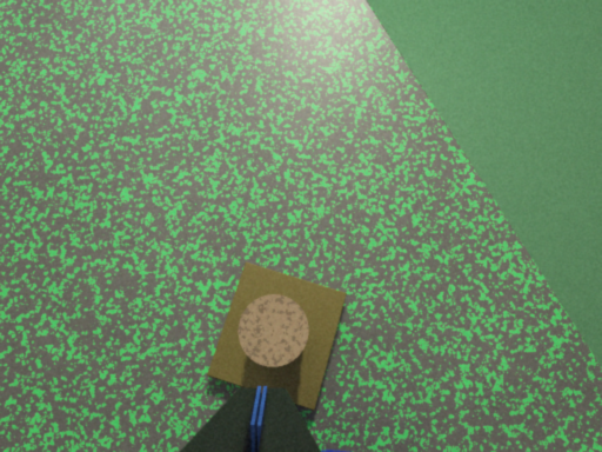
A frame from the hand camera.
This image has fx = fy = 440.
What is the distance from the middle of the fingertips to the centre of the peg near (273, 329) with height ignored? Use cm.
2.2
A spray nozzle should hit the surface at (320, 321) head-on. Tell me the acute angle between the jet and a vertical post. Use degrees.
0
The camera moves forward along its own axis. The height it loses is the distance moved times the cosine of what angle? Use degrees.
14
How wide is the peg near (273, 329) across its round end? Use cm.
3.1
